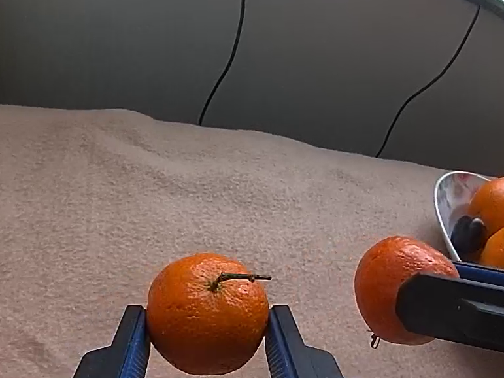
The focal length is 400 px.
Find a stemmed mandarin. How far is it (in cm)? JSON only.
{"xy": [208, 313], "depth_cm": 10.3}
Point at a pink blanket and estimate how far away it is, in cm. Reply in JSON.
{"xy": [85, 223], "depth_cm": 20.1}
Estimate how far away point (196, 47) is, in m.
0.38
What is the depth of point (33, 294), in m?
0.17
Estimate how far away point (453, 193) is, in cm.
27.7
